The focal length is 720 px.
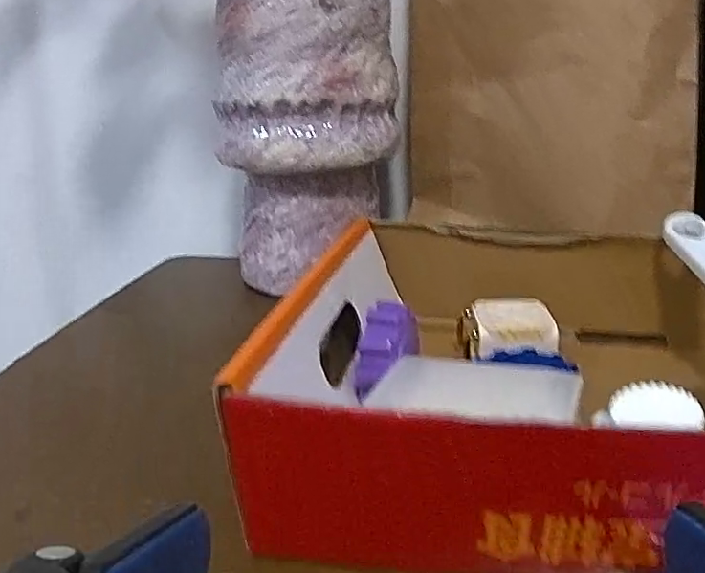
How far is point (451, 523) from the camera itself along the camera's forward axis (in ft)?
0.748

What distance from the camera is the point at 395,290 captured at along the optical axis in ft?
1.468

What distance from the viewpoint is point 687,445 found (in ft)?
0.648

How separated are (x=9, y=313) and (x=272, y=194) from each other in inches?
17.47

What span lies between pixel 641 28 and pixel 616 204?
12.4cm

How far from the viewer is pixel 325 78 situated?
0.450 m

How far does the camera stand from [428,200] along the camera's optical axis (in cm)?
53.0

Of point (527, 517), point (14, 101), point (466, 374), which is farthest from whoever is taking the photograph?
point (14, 101)

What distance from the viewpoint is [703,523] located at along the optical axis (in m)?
0.112

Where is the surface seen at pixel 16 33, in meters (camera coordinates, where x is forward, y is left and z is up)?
(0.645, 0.350, 0.261)

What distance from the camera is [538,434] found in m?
0.208

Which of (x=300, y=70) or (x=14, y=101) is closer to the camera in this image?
(x=300, y=70)

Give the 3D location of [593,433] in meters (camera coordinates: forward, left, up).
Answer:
(0.203, -0.072, -0.044)

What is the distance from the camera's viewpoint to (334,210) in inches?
19.60

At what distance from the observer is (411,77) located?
1.691 feet

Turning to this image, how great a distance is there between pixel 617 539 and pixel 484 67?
35.8 cm

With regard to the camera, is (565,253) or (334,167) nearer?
(565,253)

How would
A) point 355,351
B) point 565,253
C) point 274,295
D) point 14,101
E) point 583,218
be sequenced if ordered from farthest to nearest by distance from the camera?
point 14,101 > point 274,295 > point 583,218 > point 565,253 > point 355,351

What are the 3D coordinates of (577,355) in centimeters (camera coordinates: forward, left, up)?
(40.9, -13.4, -4.1)

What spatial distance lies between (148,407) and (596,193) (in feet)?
1.036

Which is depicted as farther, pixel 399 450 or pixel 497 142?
pixel 497 142

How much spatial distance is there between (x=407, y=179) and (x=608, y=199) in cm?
17.0

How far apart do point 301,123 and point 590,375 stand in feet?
0.791
